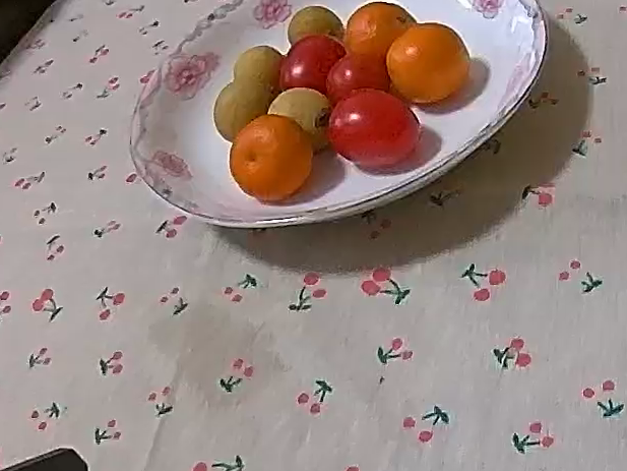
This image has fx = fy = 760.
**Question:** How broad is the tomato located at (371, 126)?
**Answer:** 1.4 inches.

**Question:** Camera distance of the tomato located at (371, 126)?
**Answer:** 11.3 inches.

